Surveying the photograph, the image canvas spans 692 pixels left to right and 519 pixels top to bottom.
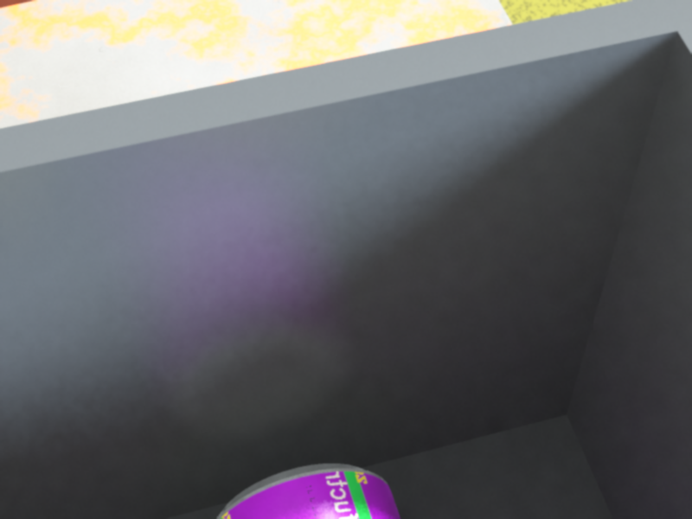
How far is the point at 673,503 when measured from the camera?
355 mm

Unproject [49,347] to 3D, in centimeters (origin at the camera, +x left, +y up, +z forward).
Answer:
(7.0, -2.1, 31.7)

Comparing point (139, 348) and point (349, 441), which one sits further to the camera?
point (349, 441)

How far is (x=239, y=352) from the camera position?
342 millimetres

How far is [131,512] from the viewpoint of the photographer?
1.290 ft

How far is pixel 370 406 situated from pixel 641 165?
0.357ft

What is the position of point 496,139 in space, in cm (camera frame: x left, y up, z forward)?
(-3.4, 2.7, 30.3)

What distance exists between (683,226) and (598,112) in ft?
0.110

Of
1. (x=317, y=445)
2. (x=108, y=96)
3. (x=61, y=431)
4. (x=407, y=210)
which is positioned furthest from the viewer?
(x=108, y=96)

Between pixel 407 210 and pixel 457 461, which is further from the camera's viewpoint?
pixel 457 461

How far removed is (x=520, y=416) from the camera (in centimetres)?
41.7

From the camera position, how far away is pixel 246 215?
0.299m

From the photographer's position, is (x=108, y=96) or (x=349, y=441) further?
(x=108, y=96)

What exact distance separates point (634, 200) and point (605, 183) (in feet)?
0.035

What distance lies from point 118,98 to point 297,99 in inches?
9.63

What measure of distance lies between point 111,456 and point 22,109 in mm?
187

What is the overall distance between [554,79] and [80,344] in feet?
0.417

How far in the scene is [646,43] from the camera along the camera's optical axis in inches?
11.47

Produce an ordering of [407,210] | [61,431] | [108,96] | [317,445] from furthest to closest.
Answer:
[108,96], [317,445], [61,431], [407,210]

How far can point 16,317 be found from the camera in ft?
0.997

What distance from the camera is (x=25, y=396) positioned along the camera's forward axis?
1.082 feet

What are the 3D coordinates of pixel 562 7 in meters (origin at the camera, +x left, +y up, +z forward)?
(-0.272, 0.317, 1.685)

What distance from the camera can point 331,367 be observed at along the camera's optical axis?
36.1 centimetres
